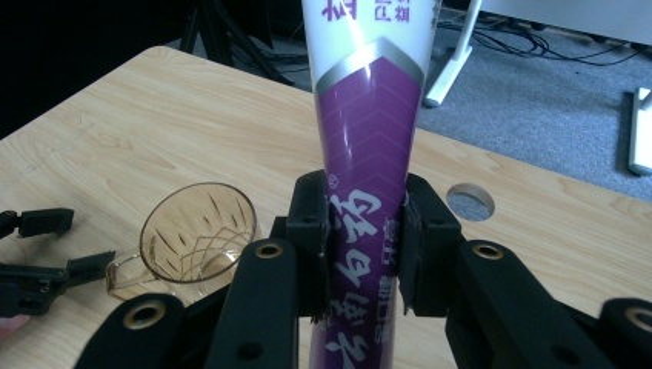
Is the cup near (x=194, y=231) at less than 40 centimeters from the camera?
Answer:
Yep.
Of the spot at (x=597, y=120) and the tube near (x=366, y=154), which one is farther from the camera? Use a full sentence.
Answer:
Of the pair the tube near (x=366, y=154) and the spot at (x=597, y=120), the one farther out is the spot at (x=597, y=120).
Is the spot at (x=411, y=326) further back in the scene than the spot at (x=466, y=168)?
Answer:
Nope.
